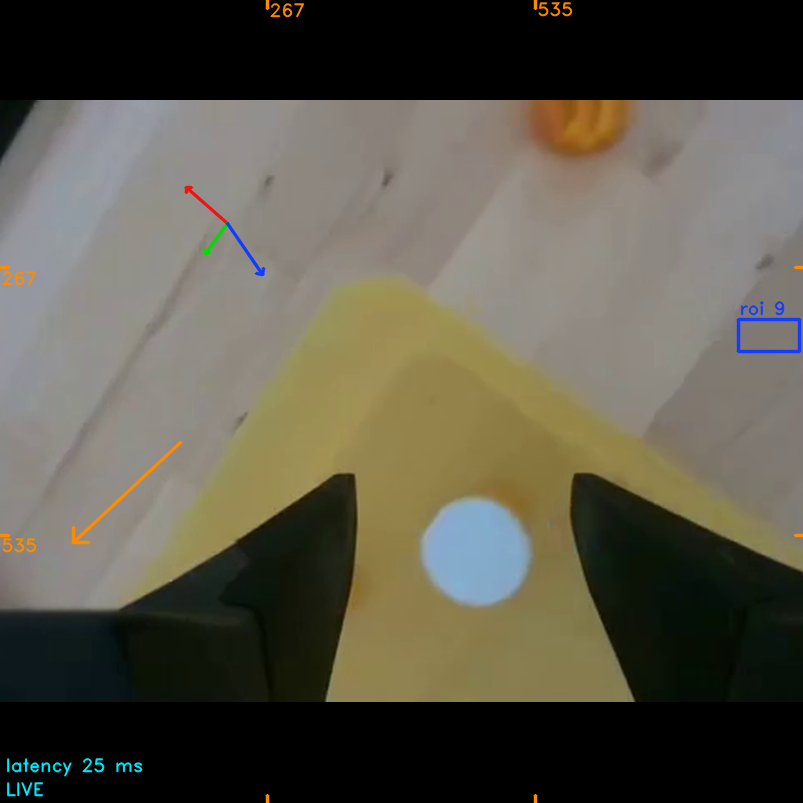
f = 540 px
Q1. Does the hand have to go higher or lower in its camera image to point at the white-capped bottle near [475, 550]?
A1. down

